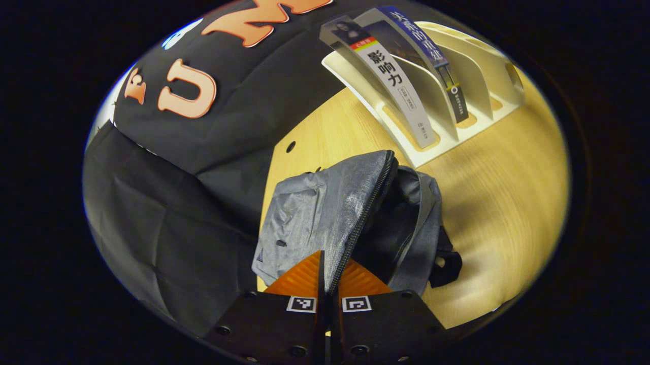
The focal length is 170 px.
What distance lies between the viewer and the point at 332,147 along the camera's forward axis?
0.385m

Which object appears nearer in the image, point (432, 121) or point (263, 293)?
point (263, 293)

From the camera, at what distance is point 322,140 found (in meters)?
0.430

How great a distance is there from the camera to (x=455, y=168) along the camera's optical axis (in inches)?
6.56

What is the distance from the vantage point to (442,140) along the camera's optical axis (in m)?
0.194

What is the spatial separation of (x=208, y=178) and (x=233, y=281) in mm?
667

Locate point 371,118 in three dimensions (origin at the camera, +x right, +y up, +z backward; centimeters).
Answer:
(10.8, 17.2, -32.5)

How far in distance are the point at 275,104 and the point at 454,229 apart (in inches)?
26.61

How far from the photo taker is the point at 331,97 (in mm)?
552

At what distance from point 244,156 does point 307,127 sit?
1.370 ft

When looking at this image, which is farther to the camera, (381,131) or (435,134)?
(381,131)

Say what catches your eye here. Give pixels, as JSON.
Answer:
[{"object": "white bookshelf", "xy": [482, 66]}, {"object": "wooden table", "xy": [508, 192]}, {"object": "blue-spined book", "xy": [421, 45]}, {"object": "grey schoolbag", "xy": [315, 213]}, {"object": "white-spined book", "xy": [401, 91]}]

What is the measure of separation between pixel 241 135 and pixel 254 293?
2.436ft

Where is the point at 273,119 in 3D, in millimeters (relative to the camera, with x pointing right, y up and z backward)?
(-210, 315, -603)

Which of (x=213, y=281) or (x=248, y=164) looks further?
(x=248, y=164)

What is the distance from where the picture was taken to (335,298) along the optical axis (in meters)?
0.071

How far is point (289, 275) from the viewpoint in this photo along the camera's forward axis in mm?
92

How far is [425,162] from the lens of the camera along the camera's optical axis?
207 mm
